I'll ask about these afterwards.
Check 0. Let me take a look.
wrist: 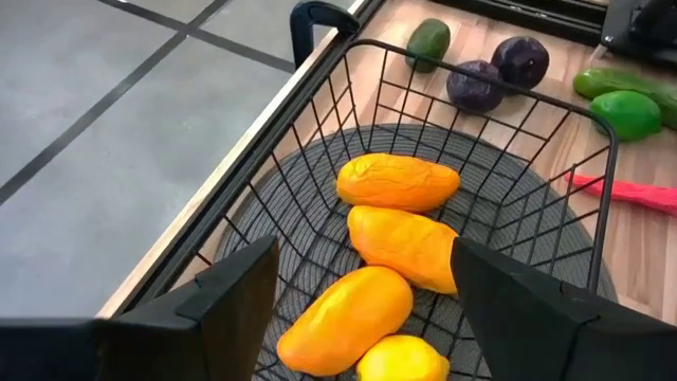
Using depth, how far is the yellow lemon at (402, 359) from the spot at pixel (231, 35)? 187.5 cm.
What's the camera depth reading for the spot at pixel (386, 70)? 45.0 cm.
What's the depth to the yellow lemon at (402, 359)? 24.0 cm.
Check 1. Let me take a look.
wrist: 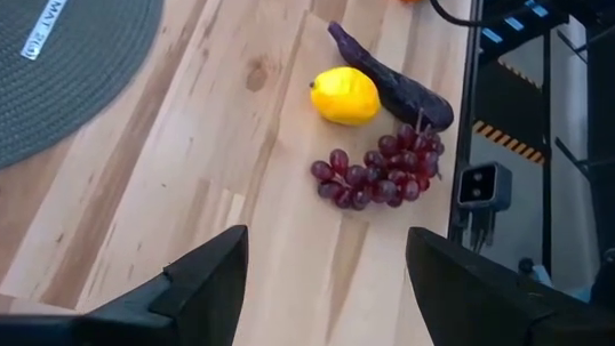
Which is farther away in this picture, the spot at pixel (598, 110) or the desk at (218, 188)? The spot at pixel (598, 110).
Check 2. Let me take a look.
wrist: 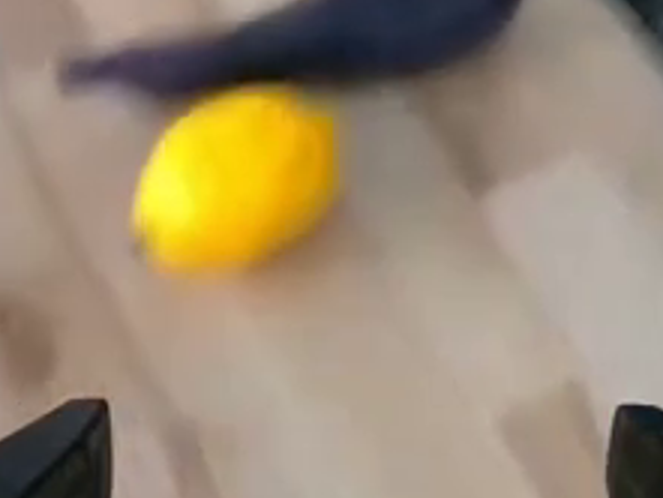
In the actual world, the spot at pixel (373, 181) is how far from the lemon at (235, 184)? 6.4 cm.
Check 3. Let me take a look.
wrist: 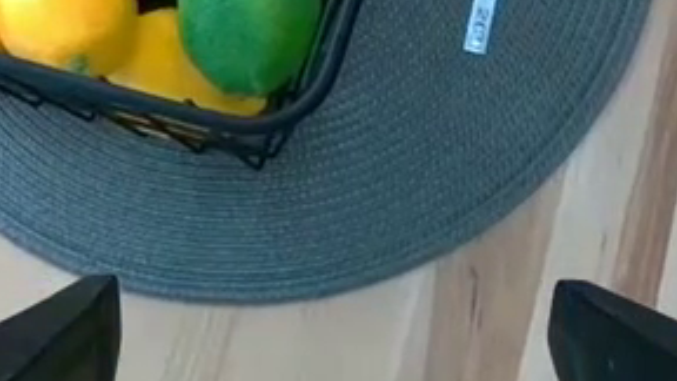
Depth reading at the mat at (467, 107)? 31.9 cm.
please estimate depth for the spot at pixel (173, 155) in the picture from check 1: 28.5 cm.
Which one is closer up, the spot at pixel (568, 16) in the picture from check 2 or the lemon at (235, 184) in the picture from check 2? The lemon at (235, 184) in the picture from check 2.
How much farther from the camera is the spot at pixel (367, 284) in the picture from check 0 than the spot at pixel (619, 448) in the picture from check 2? 15.5 cm.
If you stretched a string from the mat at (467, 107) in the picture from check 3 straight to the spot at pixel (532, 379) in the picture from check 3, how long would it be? 11.1 cm.
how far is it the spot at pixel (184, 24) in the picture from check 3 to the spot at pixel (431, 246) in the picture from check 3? 12.9 cm.
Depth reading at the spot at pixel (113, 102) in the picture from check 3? 19.2 cm.
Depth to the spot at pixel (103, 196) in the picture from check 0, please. 130.2 cm.
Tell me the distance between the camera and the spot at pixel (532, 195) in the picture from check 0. 35.6 cm.
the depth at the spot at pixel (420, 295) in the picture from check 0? 30.5 cm.
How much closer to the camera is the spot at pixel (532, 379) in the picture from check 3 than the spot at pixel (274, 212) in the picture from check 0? 5.6 cm.
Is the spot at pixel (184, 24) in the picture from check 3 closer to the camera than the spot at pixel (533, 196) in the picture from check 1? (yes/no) Yes.
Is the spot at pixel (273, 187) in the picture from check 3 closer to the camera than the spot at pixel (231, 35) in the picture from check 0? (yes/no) Yes.
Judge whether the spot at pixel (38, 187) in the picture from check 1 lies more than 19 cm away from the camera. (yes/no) Yes.
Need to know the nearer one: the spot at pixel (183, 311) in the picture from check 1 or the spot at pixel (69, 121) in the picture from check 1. The spot at pixel (183, 311) in the picture from check 1.
